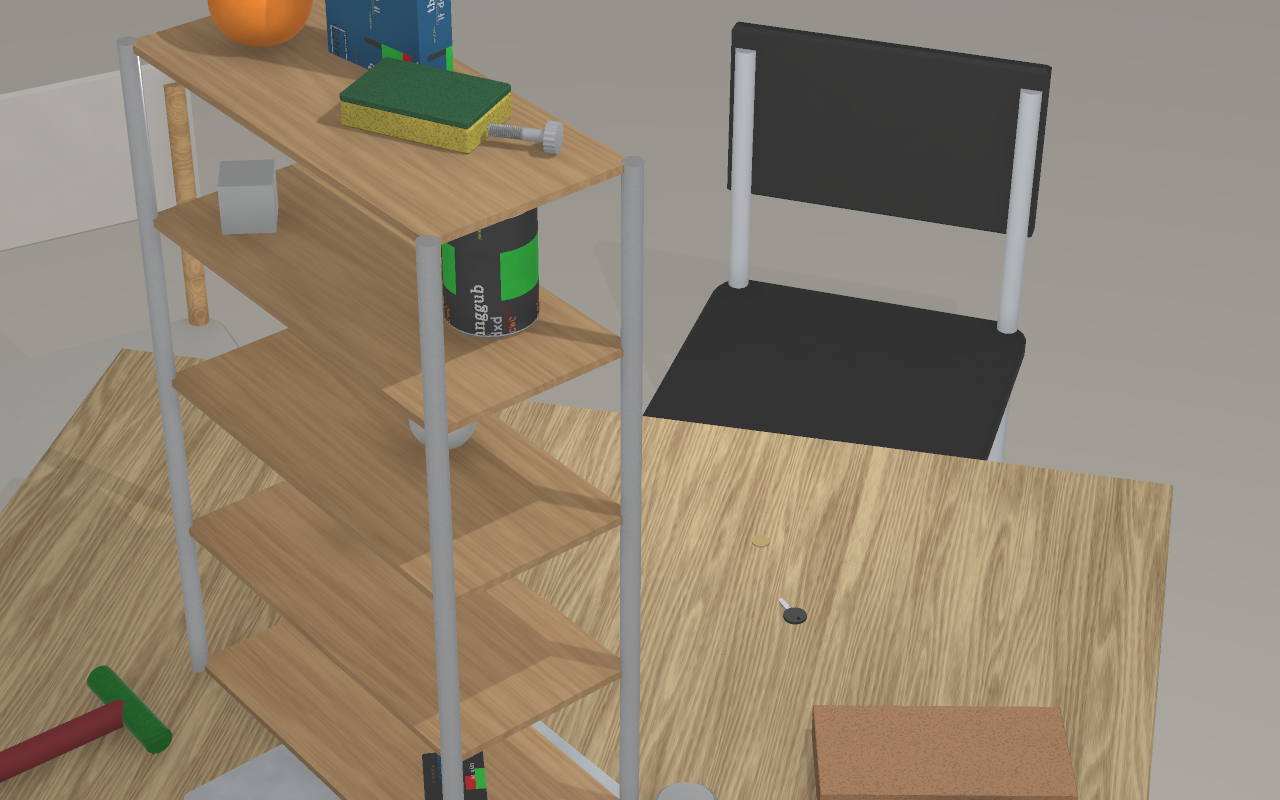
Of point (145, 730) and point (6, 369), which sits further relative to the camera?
point (6, 369)

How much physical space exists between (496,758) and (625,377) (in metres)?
0.468

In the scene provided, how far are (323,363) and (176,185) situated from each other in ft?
3.884

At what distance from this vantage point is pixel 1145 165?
4.774 metres

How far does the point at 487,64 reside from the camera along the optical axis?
511.8 centimetres

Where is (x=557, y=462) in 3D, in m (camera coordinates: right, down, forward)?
(-0.068, 0.051, 2.056)

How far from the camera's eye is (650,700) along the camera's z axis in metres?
2.303

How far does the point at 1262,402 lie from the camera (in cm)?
409.7

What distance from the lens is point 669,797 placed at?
2.000 meters

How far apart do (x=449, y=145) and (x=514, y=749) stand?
25.24 inches

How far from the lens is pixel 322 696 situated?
2.294 metres

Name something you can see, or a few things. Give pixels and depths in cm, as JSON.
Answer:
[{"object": "sponge", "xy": [425, 104], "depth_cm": 183.8}, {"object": "bolt", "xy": [532, 134], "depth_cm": 182.6}]

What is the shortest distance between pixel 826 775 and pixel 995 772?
147 millimetres

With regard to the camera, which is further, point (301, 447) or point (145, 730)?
point (145, 730)

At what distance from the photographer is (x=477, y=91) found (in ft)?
6.089

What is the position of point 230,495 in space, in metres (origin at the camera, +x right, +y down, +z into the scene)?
(-0.419, 0.098, 2.567)

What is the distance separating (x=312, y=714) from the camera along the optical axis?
2.273 m
